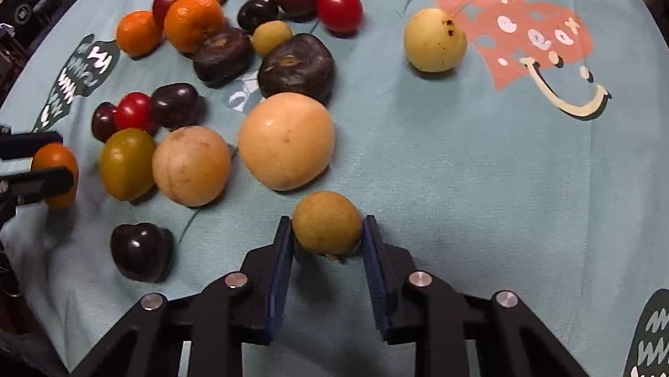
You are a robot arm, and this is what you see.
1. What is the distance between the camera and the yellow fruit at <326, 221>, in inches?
4.3in or so.
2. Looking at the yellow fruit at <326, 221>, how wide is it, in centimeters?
Around 2.8cm, I'd say.
